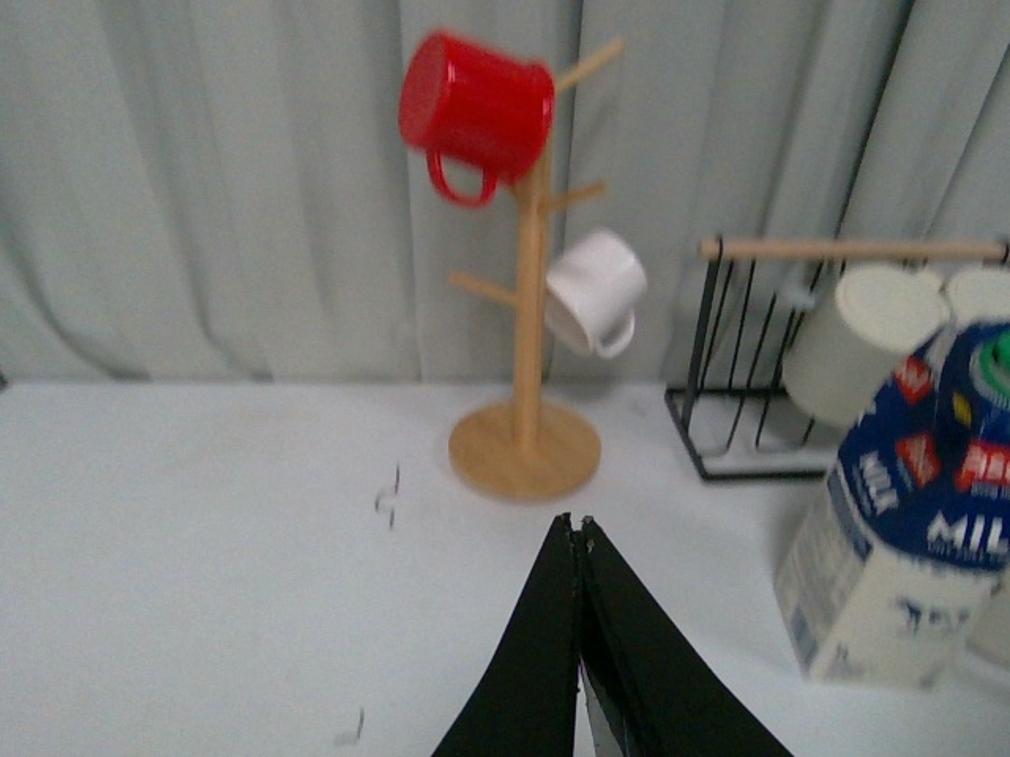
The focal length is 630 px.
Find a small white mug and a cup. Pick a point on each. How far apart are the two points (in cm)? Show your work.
Small white mug: at (881, 311), depth ≈ 41.5 cm
Cup: at (475, 106), depth ≈ 33.7 cm
Difference in the image plane ≈ 28.4 cm
Depth difference = 41.5 - 33.7 = 7.8 cm
Straight-line distance = sqrt(difference in the image plane^2 + depth difference^2) = sqrt(28.4^2 + 7.8^2) = 29.5 cm
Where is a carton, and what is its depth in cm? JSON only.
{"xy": [895, 560], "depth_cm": 28.7}
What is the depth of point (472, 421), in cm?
54.3
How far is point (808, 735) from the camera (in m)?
0.334
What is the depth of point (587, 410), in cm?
58.4
